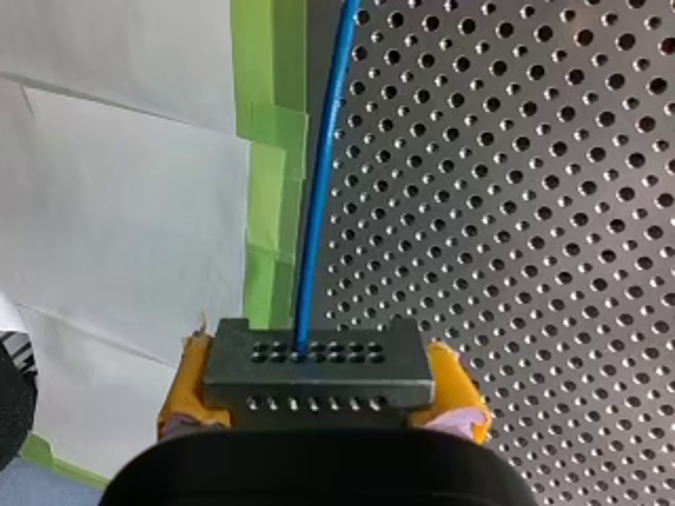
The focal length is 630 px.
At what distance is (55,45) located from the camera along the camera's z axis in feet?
1.509

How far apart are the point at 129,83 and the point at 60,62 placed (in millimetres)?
64

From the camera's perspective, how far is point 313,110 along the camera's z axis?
40.6 cm

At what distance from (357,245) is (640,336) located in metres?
0.188

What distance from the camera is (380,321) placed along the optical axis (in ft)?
1.519

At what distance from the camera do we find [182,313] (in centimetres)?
54.0

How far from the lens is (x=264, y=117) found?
16.51 inches

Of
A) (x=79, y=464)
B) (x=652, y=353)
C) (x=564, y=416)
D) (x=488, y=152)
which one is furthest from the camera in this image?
(x=79, y=464)

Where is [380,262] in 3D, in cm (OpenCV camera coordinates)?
(3.0, 0.7, 44.1)

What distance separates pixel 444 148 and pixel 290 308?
0.177m

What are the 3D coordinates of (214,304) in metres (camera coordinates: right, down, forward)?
(-0.102, 0.043, 0.519)

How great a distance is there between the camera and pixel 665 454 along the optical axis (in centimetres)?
43.5

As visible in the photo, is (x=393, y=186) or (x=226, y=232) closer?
(x=393, y=186)

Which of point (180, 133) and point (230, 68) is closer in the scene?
point (230, 68)

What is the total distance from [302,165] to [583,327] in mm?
209

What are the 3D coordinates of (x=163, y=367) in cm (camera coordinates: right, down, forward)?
(-16.2, 10.7, 58.2)

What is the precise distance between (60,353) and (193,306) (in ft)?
0.720

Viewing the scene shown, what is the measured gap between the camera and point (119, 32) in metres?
0.431

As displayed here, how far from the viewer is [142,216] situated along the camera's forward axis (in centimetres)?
50.5

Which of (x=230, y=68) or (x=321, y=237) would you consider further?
(x=321, y=237)

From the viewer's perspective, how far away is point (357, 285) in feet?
1.497

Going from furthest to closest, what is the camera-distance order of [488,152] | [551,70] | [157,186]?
[157,186]
[488,152]
[551,70]

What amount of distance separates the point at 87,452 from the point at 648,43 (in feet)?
2.141
